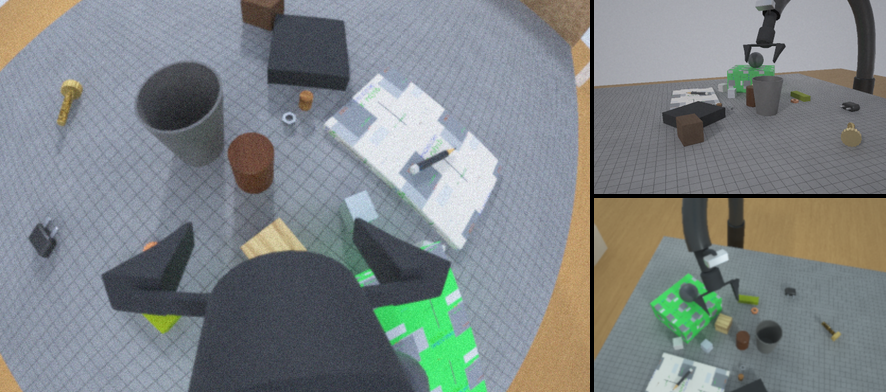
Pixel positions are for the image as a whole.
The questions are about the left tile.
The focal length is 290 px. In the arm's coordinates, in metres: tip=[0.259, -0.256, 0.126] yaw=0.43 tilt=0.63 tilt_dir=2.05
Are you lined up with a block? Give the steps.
Block: pixel (272, 240)
Where the gripper would land, going straight down: (273, 249)
Gap right in the picture ≈ -0.001 m
Gap up in the picture ≈ 0.008 m
Picture right, in the arm's axes = (cos(yaw), sin(yaw)) = (cos(0.43), sin(0.43)) = (0.909, 0.417)
Picture up, in the arm's axes = (-sin(yaw), cos(yaw)) = (-0.417, 0.909)
Move = gap right * picture right + gap up * picture up = -0.001 * (0.909, 0.417) + 0.008 * (-0.417, 0.909) = (-0.004, 0.007) m
Target = tip + move = (0.259, -0.256) + (-0.004, 0.007) = (0.255, -0.249) m
Distance to move = sqrt((-0.004)^2 + 0.007^2) = 0.008 m
Lined up (within 0.02 m)? 0.008 < 0.02, so yes
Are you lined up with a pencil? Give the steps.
Pencil: pixel (430, 161)
Where the gripper would land, going straight down: (273, 249)
Gap right in the picture ≈ 0.201 m
Gap up in the picture ≈ 0.095 m
Picture right, in the arm's axes = (cos(yaw), sin(yaw)) = (cos(0.43), sin(0.43)) = (0.909, 0.417)
Picture up, in the arm's axes = (-sin(yaw), cos(yaw)) = (-0.417, 0.909)
Move = gap right * picture right + gap up * picture up = 0.201 * (0.909, 0.417) + 0.095 * (-0.417, 0.909) = (0.143, 0.170) m
Target = tip + move = (0.259, -0.256) + (0.143, 0.170) = (0.402, -0.086) m
Distance to move = sqrt(0.143^2 + 0.170^2) = 0.222 m
Lined up (within 0.02 m)? 0.222 >= 0.02, so no
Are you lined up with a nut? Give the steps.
Nut: pixel (289, 117)
Where the gripper would land, going straight down: (273, 249)
Gap right in the picture ≈ 0.027 m
Gap up in the picture ≈ 0.171 m
Picture right, in the arm's axes = (cos(yaw), sin(yaw)) = (cos(0.43), sin(0.43)) = (0.909, 0.417)
Picture up, in the arm's axes = (-sin(yaw), cos(yaw)) = (-0.417, 0.909)
Move = gap right * picture right + gap up * picture up = 0.027 * (0.909, 0.417) + 0.171 * (-0.417, 0.909) = (-0.047, 0.167) m
Target = tip + move = (0.259, -0.256) + (-0.047, 0.167) = (0.212, -0.089) m
Distance to move = sqrt((-0.047)^2 + 0.167^2) = 0.173 m
Lined up (within 0.02 m)? 0.173 >= 0.02, so no
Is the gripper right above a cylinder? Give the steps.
Cylinder: pixel (252, 162)
Where the gripper would land, going straight down: (273, 249)
Gap right in the picture ≈ -0.018 m
Gap up in the picture ≈ 0.081 m
Picture right, in the arm's axes = (cos(yaw), sin(yaw)) = (cos(0.43), sin(0.43)) = (0.909, 0.417)
Picture up, in the arm's axes = (-sin(yaw), cos(yaw)) = (-0.417, 0.909)
Move = gap right * picture right + gap up * picture up = -0.018 * (0.909, 0.417) + 0.081 * (-0.417, 0.909) = (-0.050, 0.066) m
Target = tip + move = (0.259, -0.256) + (-0.050, 0.066) = (0.209, -0.190) m
Distance to move = sqrt((-0.050)^2 + 0.066^2) = 0.083 m
Lined up (within 0.02 m)? 0.083 >= 0.02, so no
